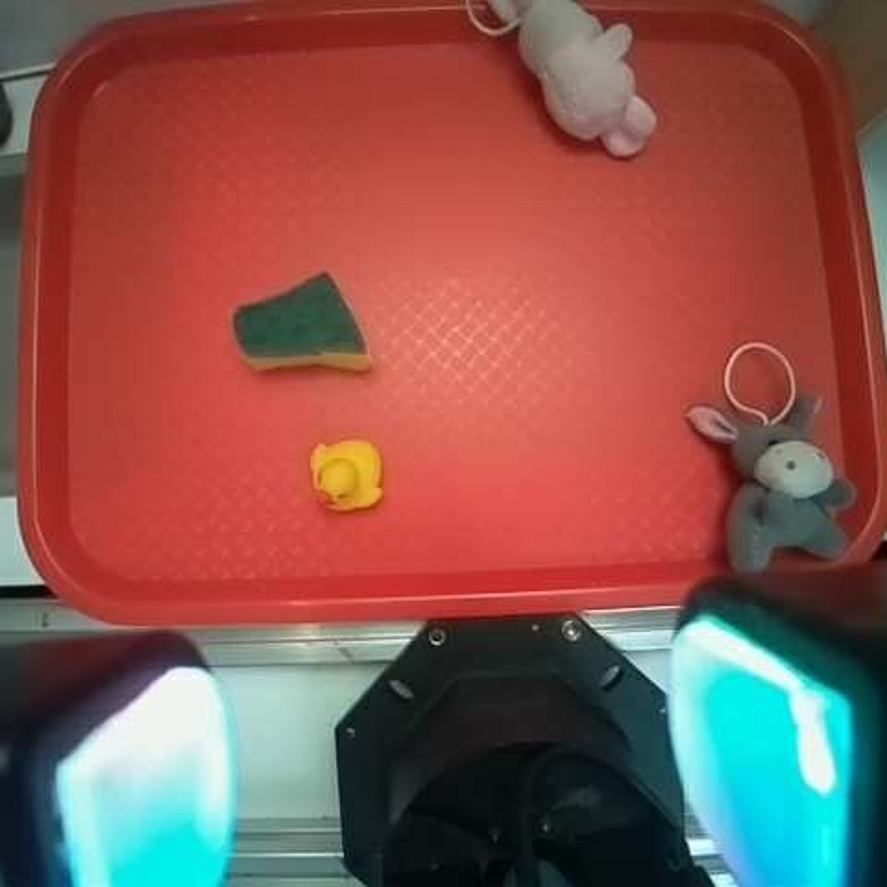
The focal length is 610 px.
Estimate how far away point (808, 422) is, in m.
0.284
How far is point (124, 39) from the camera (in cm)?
29.1
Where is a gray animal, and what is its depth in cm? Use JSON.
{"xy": [780, 490], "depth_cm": 25.7}
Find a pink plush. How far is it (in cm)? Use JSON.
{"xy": [583, 71], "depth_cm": 27.8}
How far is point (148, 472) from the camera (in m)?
0.292
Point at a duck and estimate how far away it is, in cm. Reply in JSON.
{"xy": [346, 475], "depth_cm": 27.7}
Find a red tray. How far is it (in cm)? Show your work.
Location: (451, 583)
Endpoints: (20, 321), (877, 290)
Apparent span = sqrt((877 - 20)^2 + (321 - 290)^2) = 858 px
True span ≈ 41.5 cm
Distance = focal length * true span / apparent span = 610 * 41.5 / 858 = 29.5 cm
